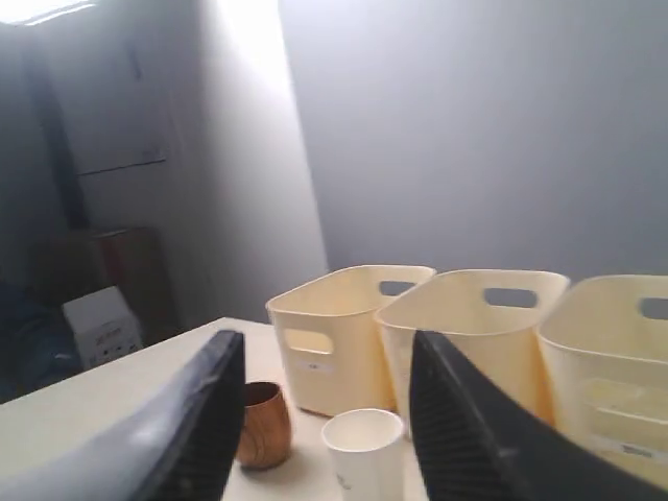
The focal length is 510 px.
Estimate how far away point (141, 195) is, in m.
2.100
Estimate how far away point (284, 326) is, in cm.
66.4
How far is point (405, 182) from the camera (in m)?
1.156
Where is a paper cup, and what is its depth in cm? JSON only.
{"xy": [364, 452], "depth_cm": 43.0}
